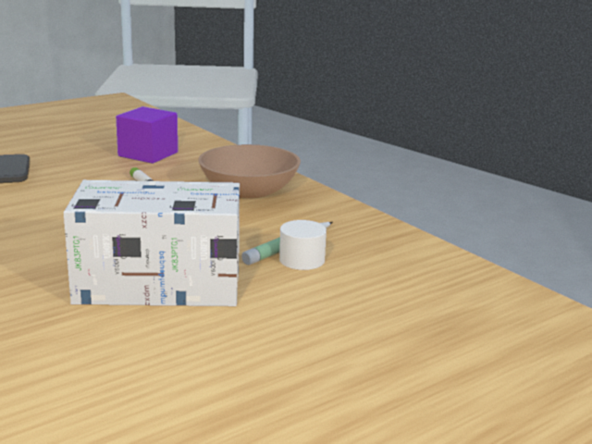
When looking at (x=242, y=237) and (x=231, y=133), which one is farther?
(x=231, y=133)

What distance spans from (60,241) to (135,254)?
145 mm

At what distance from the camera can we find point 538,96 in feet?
9.623

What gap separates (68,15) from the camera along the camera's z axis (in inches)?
149.84

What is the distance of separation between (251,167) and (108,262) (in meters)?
0.302

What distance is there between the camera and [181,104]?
2.233 meters

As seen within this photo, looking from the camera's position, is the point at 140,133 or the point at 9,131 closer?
the point at 140,133

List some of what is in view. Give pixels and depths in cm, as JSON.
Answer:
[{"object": "bowl", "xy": [250, 166], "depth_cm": 86.4}, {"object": "cylinder", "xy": [302, 244], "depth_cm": 65.7}]

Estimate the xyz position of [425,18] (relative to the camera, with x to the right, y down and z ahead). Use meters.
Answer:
(0.502, -0.791, 3.183)

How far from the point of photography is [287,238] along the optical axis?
2.169 feet

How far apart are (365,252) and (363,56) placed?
2846 mm

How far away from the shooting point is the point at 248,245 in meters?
0.707

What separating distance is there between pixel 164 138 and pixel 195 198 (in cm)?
32.3

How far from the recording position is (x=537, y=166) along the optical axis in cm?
300.7

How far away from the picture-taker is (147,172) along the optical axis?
2.866 feet

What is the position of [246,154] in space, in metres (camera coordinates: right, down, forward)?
(-0.052, -0.071, 0.866)

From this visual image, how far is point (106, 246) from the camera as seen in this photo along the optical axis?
1.908 ft
